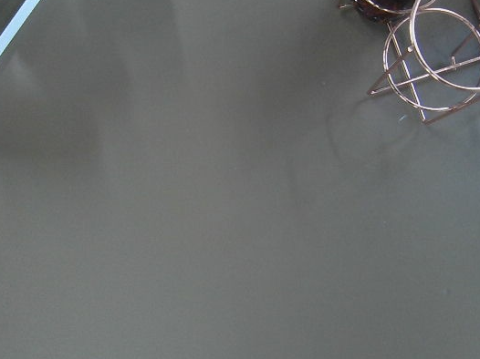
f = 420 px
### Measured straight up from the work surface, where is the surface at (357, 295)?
0 mm

